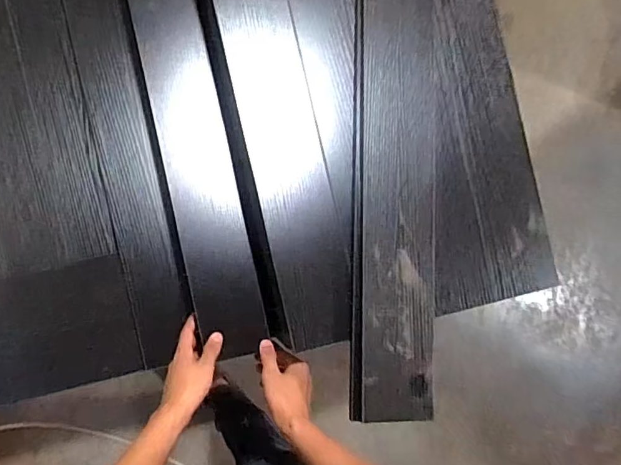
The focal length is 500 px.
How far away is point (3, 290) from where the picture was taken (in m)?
0.76

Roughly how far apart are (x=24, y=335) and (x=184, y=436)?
2.312 ft

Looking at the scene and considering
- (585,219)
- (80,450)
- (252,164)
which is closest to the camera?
(252,164)

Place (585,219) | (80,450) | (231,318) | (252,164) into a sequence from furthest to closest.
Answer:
(585,219) → (80,450) → (231,318) → (252,164)

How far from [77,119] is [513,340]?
138.9cm

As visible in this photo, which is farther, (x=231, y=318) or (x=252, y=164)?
(x=231, y=318)

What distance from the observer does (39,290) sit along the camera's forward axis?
0.77 meters

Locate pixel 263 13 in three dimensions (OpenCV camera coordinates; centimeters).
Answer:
(-6.6, -28.9, 68.2)

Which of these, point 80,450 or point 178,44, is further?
point 80,450

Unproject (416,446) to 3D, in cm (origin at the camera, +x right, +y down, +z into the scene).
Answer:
(30.0, 61.7, 140.8)

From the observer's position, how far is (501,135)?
29.10 inches

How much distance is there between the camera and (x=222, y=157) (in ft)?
2.44

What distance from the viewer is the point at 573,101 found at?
64.25 inches

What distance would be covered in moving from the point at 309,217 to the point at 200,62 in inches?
11.78

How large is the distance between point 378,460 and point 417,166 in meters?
1.06

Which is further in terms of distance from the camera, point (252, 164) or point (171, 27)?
point (171, 27)

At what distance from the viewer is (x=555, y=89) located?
1667 mm

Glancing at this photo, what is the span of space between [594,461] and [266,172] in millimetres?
1520

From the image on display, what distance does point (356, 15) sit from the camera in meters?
0.70

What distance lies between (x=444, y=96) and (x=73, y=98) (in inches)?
22.66

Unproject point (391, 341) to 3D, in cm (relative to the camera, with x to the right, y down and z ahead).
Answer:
(10.4, 14.6, 65.3)

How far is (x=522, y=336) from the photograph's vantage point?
158.4 centimetres

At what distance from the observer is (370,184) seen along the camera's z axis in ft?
2.21
